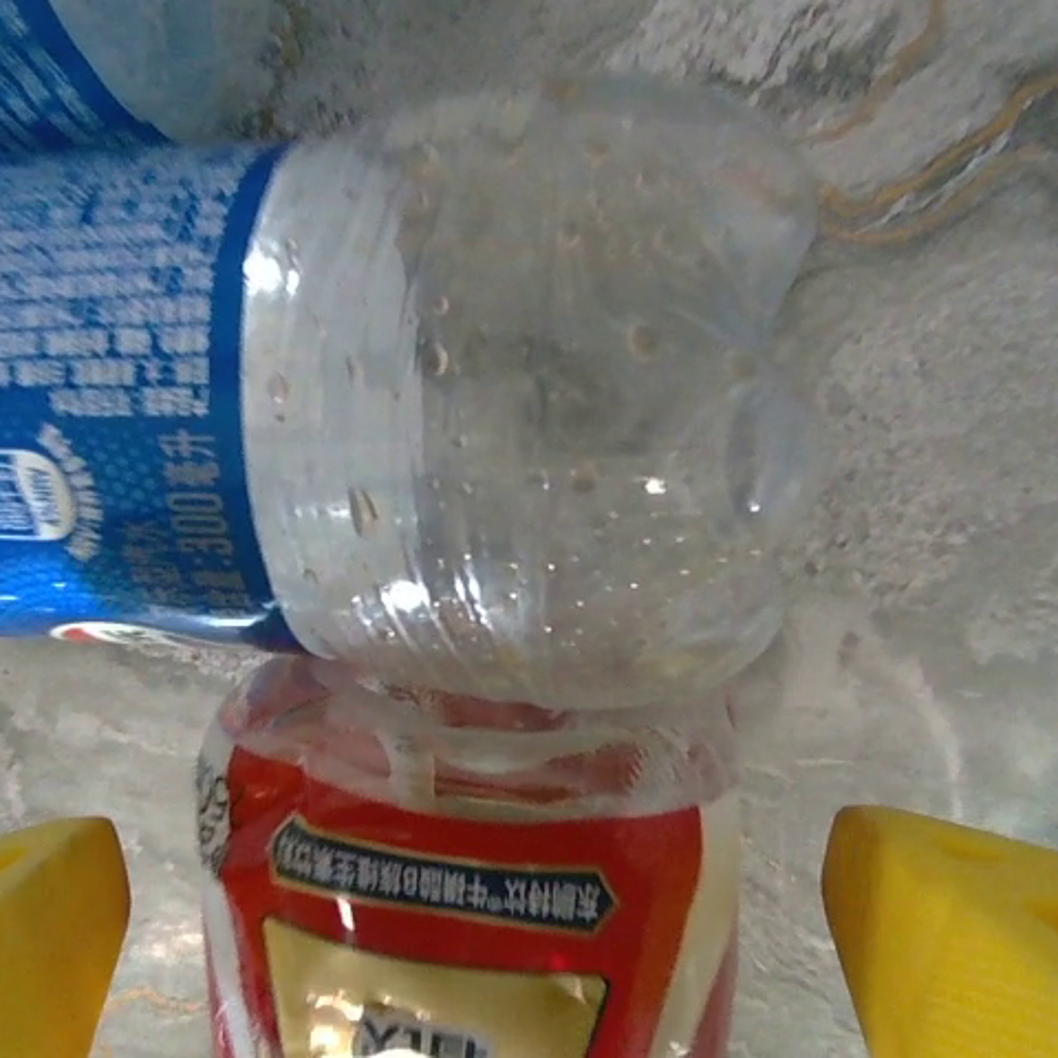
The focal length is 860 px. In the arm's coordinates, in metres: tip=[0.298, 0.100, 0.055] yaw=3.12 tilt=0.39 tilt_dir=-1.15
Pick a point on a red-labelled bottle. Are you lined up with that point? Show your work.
Red-labelled bottle: at (466, 904)
Spot straight below the gripper: (477, 855)
Gap right in the picture: about 0.002 m
Gap up in the picture: about 0.005 m (measured parallel to the ground, though from here the point appears below the landing spot)
Picture right, in the arm's axes = (cos(yaw), sin(yaw)) = (cos(3.12), sin(3.12)) = (-1.000, 0.022)
Picture up, in the arm's axes = (-sin(yaw), cos(yaw)) = (-0.022, -1.000)
Move = gap right * picture right + gap up * picture up = 0.002 * (-1.000, 0.022) + 0.005 * (-0.022, -1.000) = (-0.002, -0.005) m
New position = tip + move = (0.298, 0.100) + (-0.002, -0.005) = (0.296, 0.095) m
Length of the move = sqrt((-0.002)^2 + (-0.005)^2) = 0.005 m
Lined up (within 0.02 m)? 0.005 < 0.02, so yes
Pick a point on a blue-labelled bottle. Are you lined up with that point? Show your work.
Blue-labelled bottle: at (311, 375)
Spot straight below the gripper: (477, 855)
Gap right in the picture: about -0.009 m
Gap up in the picture: about 0.050 m
Picture right, in the arm's axes = (cos(yaw), sin(yaw)) = (cos(3.12), sin(3.12)) = (-1.000, 0.022)
Picture up, in the arm's axes = (-sin(yaw), cos(yaw)) = (-0.022, -1.000)
Move = gap right * picture right + gap up * picture up = -0.009 * (-1.000, 0.022) + 0.050 * (-0.022, -1.000) = (0.008, -0.050) m
New position = tip + move = (0.298, 0.100) + (0.008, -0.050) = (0.306, 0.050) m
Length of the move = sqrt(0.008^2 + (-0.050)^2) = 0.051 m
Lined up (within 0.02 m)? 0.051 >= 0.02, so no
